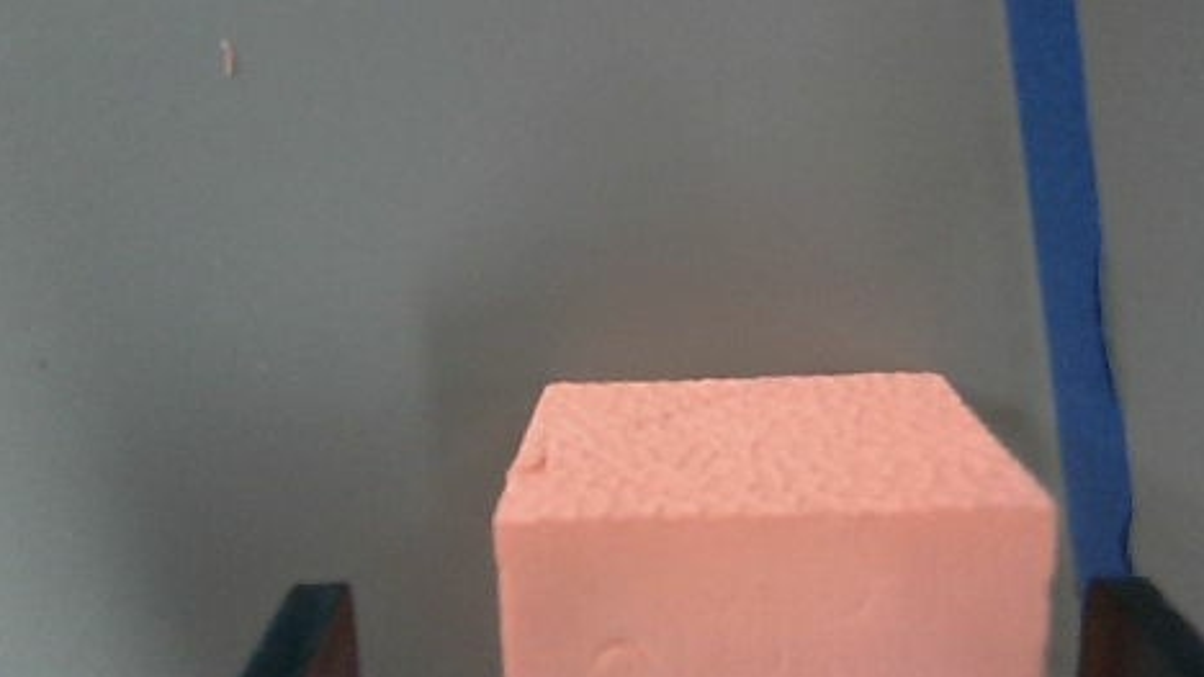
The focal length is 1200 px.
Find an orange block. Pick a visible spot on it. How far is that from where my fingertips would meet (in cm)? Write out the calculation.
Where the fingertips would meet: pixel (714, 615), depth ≈ 15.9 cm
Orange block: pixel (775, 583), depth ≈ 12.6 cm
Ahead = object depth - fingertip depth = 12.6 - 15.9 = -3.3 cm
Right of the fingertips ≈ 0.4 cm
Down from the fingertips ≈ -1.1 cm
Total distance = √(ahead² + right² + down²) = √((-3.3)² + 0.4² + (-1.1)²) = 3.5 cm
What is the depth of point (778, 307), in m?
0.182
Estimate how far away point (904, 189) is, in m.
0.178
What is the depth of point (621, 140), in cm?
17.8
